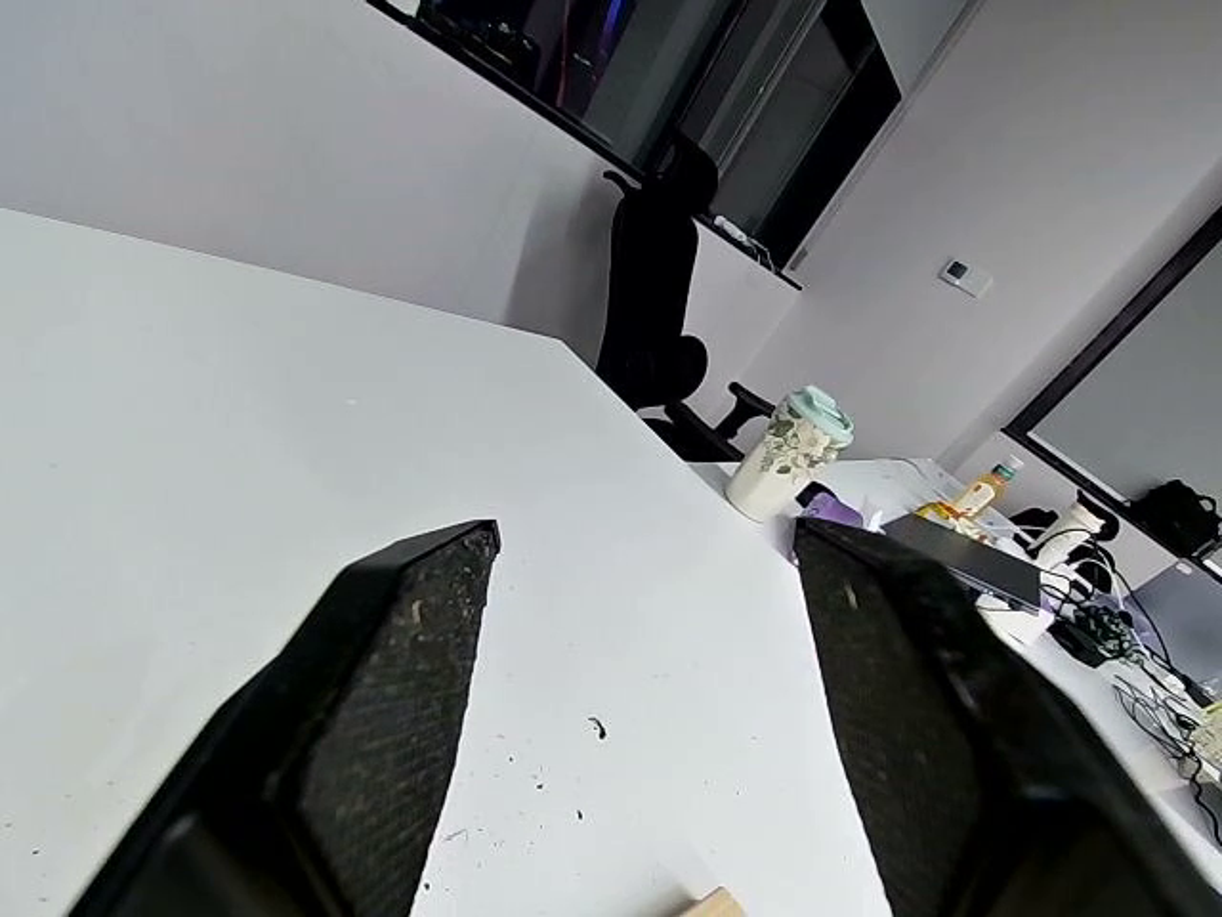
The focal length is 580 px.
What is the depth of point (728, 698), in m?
0.389
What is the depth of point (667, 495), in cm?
59.2
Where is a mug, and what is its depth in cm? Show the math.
Pixel: (795, 449)
Edge pixels: (734, 507), (836, 401)
Size in pixels = sqrt((836 - 734)^2 + (507 - 401)^2) = 147 px
Physical size ≈ 15.9 cm
Distance from the camera = focal length * physical size / size in pixels = 580 * 15.9 / 147 = 62.7 cm
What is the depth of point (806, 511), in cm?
68.4
